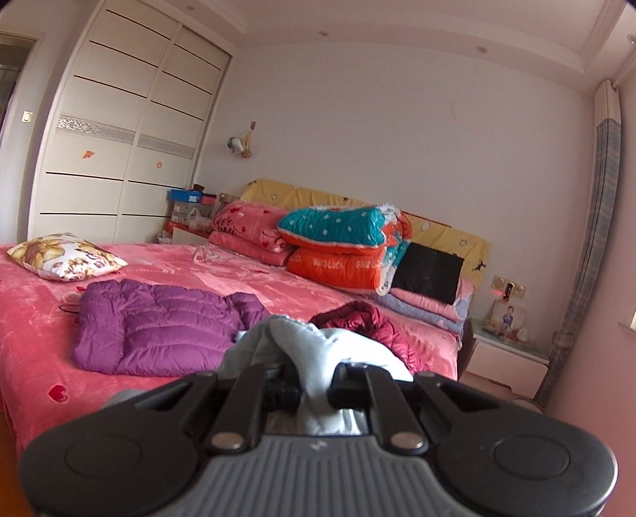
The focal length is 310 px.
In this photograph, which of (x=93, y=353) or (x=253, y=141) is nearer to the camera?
(x=93, y=353)

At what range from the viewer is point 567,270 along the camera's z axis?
1487mm

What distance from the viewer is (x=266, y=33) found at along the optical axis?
2.193 metres

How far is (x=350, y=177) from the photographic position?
215.3 centimetres

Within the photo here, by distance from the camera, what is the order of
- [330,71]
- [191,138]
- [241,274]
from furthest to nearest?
1. [191,138]
2. [330,71]
3. [241,274]

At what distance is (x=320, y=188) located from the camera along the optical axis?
7.368 feet

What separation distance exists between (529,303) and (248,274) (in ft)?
5.662

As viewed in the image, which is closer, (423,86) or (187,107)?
(423,86)

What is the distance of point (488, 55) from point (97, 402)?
2.567 meters

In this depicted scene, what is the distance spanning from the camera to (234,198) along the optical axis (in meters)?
2.486

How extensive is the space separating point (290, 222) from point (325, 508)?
5.608 ft

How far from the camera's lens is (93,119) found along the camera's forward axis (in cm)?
164.3

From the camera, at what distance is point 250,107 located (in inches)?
99.42

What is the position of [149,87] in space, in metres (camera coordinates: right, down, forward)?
(-1.393, -1.456, 1.963)

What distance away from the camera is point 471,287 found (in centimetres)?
158.5

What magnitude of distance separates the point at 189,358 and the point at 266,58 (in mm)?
2865

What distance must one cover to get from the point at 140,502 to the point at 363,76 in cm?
254.7

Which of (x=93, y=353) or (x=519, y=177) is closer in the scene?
(x=93, y=353)

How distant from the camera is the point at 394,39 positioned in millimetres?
1845

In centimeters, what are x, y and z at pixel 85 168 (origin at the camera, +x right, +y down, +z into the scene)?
(-173.8, -71.6, 172.3)

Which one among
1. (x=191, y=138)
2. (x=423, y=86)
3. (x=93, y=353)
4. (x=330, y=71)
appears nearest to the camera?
(x=93, y=353)

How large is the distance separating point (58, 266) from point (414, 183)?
198.5 cm

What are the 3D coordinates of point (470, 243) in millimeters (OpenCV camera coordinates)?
(952, -104, 1737)
